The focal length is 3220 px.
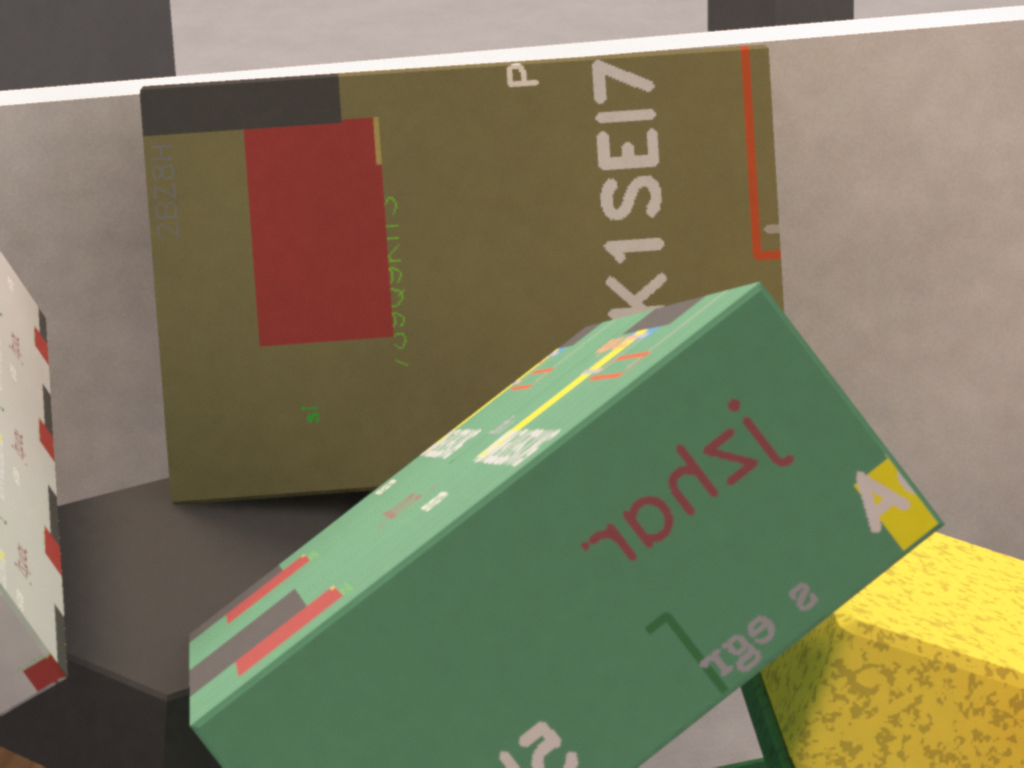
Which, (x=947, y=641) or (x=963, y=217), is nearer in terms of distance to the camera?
(x=947, y=641)

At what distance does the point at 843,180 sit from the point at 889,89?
24mm

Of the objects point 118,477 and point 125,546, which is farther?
point 118,477

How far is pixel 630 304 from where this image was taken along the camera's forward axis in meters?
0.651

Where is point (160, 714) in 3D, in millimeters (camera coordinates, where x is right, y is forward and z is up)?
(-60, 553, -57)

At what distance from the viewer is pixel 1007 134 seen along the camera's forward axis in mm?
750

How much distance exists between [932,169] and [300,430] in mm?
183

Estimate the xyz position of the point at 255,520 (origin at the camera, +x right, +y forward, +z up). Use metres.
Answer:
(-0.051, 0.644, -0.027)

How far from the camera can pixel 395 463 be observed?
650 mm

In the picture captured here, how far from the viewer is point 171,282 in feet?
2.112

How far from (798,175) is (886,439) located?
7.3cm

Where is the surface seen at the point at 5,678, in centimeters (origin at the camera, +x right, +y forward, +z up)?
(-7.9, 50.1, -4.6)

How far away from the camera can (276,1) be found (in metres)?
3.996

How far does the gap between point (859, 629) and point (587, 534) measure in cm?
12.3

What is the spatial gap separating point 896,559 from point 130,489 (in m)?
0.277

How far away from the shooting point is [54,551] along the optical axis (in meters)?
0.545

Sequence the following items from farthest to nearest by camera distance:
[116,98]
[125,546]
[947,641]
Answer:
[116,98], [125,546], [947,641]

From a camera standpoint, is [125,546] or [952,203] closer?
[125,546]

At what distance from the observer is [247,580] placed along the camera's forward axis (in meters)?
0.610

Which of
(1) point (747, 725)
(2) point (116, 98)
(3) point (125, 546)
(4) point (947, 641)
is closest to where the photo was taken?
(4) point (947, 641)

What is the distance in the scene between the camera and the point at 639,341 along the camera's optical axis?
0.460 metres

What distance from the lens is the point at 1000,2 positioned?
388.3cm

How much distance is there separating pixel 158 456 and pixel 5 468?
0.203 m
